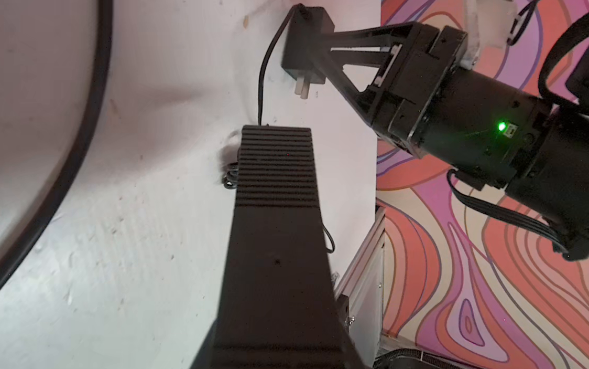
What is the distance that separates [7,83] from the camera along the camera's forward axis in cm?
11.6

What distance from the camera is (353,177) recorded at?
18.73 inches

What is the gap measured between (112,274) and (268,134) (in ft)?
0.35

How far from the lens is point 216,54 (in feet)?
0.67

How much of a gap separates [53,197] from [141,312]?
0.08 m

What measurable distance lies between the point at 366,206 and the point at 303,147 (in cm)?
43.4

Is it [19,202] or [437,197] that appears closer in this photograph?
[19,202]

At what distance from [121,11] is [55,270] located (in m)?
0.11

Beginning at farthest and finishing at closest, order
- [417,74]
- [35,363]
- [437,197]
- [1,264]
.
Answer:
[437,197], [417,74], [35,363], [1,264]

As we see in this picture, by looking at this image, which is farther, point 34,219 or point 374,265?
point 374,265

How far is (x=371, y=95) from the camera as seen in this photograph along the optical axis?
0.23m

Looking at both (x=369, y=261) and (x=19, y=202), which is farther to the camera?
(x=369, y=261)

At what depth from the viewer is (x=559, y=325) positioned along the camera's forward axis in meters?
0.60

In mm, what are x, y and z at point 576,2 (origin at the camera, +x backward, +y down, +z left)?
(-423, -208, -342)

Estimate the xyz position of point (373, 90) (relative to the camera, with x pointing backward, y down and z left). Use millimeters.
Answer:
(-222, -57, -50)

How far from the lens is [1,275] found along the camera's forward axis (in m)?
0.13

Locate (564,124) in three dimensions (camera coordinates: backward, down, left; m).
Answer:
(-0.196, -0.031, -0.145)

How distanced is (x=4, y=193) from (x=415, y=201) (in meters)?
0.60

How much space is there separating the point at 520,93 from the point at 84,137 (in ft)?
0.75

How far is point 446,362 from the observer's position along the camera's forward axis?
0.73m

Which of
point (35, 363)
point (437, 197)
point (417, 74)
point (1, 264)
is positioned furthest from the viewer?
point (437, 197)

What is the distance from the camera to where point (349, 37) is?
24.3 cm

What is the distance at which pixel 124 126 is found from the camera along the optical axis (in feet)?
0.53
